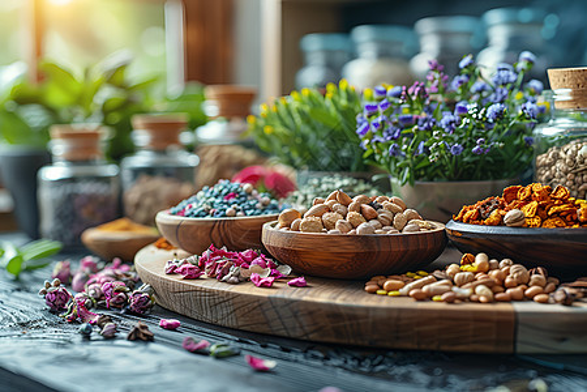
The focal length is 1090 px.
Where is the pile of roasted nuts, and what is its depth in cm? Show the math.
Location: (355, 216)
Endpoints: (279, 216), (433, 225)
Size in the image = √((433 − 279)² + (225 − 216)²) = 154 px
Physical size ≈ 12.4 cm
Depth = focal length × physical size / size in the image = 1090 × 12.4 / 154 = 87.8 cm
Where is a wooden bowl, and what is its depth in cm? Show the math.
Location: (354, 251)
Endpoints: (265, 247), (441, 251)
Size in the image = √((441 − 265)² + (251 − 247)²) = 176 px
Physical size ≈ 13.7 cm
Depth = focal length × physical size / size in the image = 1090 × 13.7 / 176 = 84.8 cm
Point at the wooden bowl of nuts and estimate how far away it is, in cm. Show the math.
Location: (354, 237)
Endpoints: (262, 238), (445, 237)
Size in the image = √((445 − 262)² + (238 − 237)²) = 183 px
Physical size ≈ 14.3 cm
Depth = focal length × physical size / size in the image = 1090 × 14.3 / 183 = 85.2 cm
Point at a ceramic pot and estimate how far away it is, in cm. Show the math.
Location: (446, 195)
Endpoints: (395, 195), (518, 182)
Size in the image = √((518 − 395)² + (195 − 182)²) = 124 px
Physical size ≈ 11.0 cm
Depth = focal length × physical size / size in the image = 1090 × 11.0 / 124 = 96.7 cm
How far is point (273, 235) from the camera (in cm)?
87.0
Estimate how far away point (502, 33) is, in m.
1.196
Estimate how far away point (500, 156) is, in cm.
99.2
